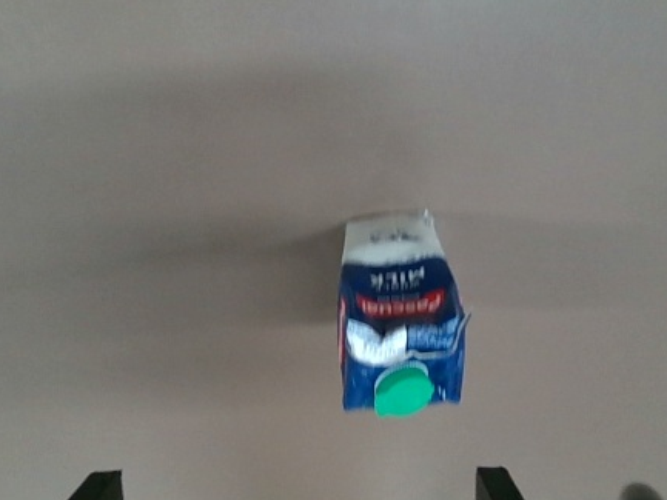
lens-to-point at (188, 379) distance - 57 cm
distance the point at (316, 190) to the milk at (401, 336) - 21 cm
